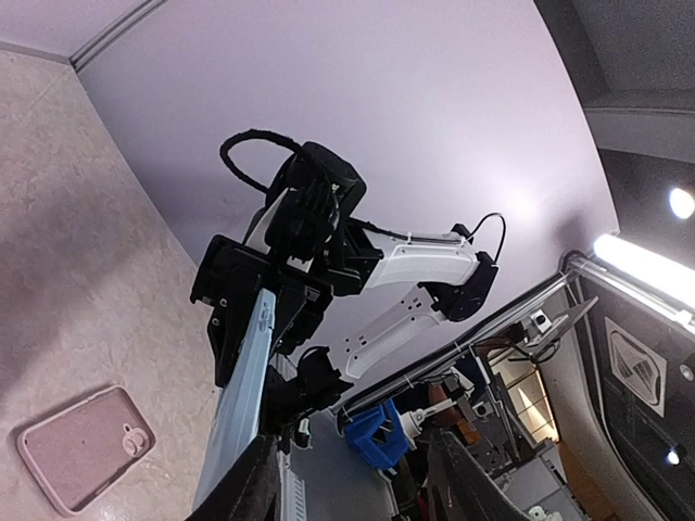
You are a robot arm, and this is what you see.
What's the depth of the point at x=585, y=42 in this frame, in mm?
The point at x=585, y=42 sits about 2423 mm away.
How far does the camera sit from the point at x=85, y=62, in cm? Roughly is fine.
It's roughly 59 cm from the lens.
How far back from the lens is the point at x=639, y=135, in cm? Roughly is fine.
The depth is 212 cm.
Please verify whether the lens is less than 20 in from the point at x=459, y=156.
no
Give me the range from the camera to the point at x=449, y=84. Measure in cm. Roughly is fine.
About 71 cm from the camera.
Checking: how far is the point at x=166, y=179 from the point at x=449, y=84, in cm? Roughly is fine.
Roughly 61 cm.
